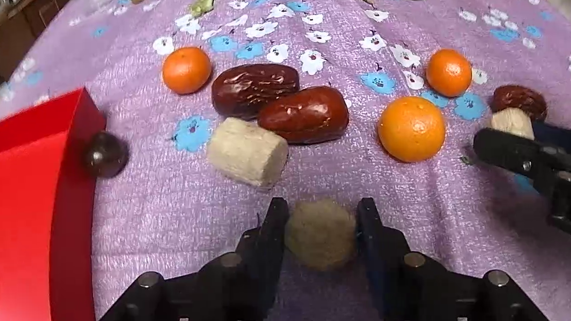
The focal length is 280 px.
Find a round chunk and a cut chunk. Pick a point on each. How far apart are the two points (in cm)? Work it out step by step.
Round chunk: pixel (321, 234), depth ≈ 10.4 cm
Cut chunk: pixel (248, 152), depth ≈ 11.9 cm
Difference in the image plane ≈ 4.4 cm
Depth difference = 11.9 - 10.4 = 1.5 cm
Distance = sqrt(difference in the image plane^2 + depth difference^2) = sqrt(4.4^2 + 1.5^2) = 4.6 cm
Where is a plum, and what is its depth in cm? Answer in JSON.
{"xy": [106, 154], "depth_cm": 12.4}
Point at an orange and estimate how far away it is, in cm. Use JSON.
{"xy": [186, 70], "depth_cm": 16.0}
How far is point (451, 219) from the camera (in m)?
0.125
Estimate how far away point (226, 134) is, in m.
0.121
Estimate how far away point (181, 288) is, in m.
0.067
